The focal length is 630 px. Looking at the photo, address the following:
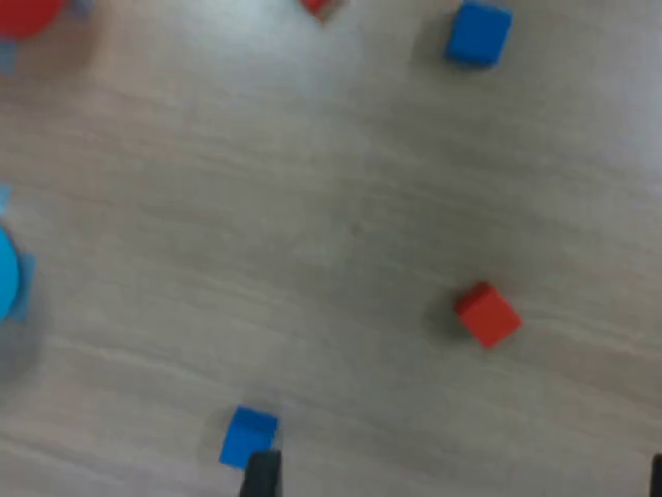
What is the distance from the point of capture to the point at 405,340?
1.229 feet

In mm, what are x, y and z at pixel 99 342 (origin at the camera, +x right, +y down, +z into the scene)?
(-140, 56, 388)

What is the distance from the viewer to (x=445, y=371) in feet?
1.235

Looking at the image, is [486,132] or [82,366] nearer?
[486,132]

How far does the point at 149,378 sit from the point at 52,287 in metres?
0.080

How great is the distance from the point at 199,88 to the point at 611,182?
23.5 centimetres

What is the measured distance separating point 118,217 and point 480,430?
249 mm

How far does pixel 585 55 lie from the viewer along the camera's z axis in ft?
1.121

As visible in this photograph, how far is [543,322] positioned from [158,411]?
23.8 cm

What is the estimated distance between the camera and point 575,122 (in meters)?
0.348

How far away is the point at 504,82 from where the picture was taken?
0.347 meters

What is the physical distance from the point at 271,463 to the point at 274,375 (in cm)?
24.5

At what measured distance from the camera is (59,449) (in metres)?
0.403

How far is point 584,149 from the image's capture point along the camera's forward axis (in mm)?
350

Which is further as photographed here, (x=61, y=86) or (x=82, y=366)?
(x=82, y=366)

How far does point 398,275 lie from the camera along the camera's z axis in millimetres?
368

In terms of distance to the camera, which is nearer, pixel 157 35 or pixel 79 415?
pixel 157 35

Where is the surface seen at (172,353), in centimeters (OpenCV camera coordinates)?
(-9.6, 6.3, 38.6)

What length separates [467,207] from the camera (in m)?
0.359

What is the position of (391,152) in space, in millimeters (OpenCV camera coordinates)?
(35, -55, 357)

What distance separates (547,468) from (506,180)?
17.5 cm
